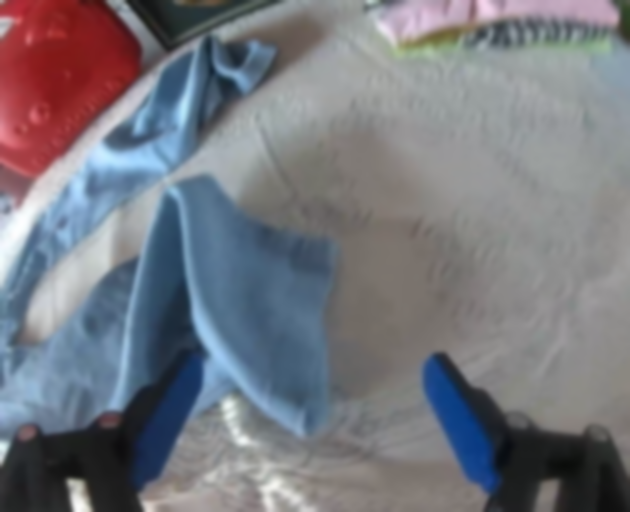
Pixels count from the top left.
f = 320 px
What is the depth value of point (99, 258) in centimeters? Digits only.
28.7

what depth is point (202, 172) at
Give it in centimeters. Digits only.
27.3

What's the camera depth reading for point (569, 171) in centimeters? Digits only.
17.4

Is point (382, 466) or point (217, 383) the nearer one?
point (382, 466)

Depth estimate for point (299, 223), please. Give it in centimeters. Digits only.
22.4

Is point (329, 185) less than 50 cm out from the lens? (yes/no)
Yes.

